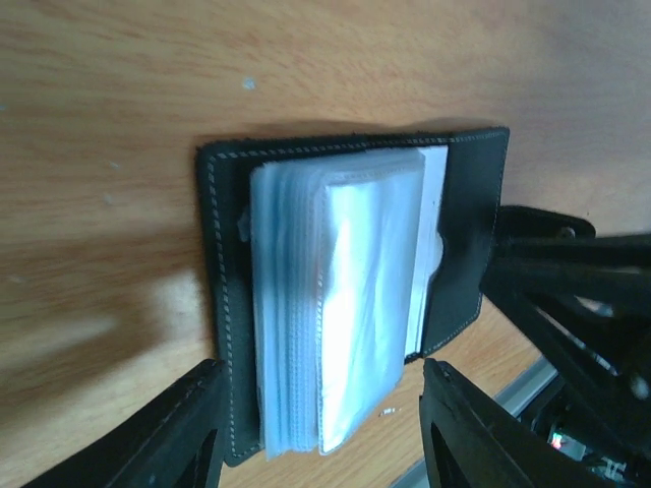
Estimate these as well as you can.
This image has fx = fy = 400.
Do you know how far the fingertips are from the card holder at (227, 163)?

Straight-line range from the fingertips to the card holder at (227, 163): 0.058 m.

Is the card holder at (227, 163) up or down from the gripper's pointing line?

For pointing at the card holder at (227, 163), the required vertical shift in the tool frame is up.

